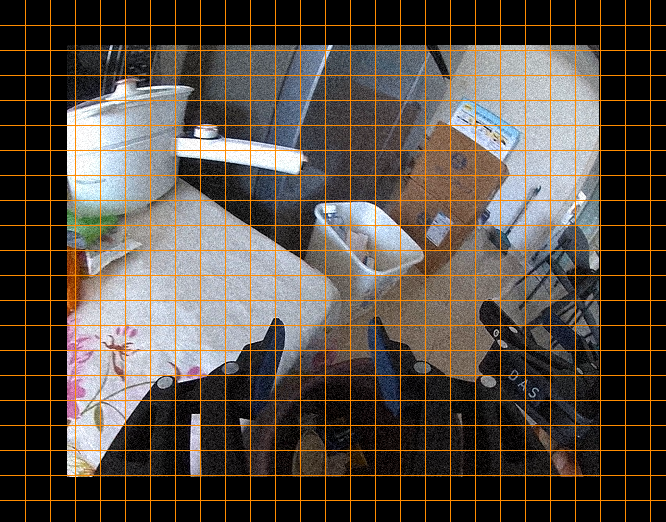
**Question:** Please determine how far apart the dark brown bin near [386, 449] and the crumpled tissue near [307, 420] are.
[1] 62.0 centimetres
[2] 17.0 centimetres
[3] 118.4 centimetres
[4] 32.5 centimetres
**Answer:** 2

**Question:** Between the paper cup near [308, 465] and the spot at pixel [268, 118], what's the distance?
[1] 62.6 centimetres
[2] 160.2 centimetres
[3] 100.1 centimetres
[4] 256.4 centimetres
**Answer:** 1

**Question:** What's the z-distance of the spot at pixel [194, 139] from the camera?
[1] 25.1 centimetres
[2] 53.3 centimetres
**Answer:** 1

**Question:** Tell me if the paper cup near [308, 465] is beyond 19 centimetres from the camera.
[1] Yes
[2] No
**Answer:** 1

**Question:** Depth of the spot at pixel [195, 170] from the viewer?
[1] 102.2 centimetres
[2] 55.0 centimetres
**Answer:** 2

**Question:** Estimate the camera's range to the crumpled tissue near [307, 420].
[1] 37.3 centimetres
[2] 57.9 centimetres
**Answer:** 1

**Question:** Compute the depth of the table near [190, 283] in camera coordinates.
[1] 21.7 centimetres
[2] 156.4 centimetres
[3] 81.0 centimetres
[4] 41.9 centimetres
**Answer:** 1

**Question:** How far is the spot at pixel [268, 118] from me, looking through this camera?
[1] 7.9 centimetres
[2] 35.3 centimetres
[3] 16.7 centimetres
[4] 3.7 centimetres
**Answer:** 2

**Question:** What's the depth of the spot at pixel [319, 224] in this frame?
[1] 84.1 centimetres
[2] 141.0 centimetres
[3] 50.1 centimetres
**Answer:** 3

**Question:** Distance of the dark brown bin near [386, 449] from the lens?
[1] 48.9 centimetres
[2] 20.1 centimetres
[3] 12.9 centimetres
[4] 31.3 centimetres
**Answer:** 4

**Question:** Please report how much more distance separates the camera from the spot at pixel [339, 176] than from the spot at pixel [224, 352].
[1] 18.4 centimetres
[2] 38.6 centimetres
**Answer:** 2

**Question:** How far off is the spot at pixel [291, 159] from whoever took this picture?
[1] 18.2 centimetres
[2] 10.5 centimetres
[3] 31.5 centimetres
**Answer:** 3

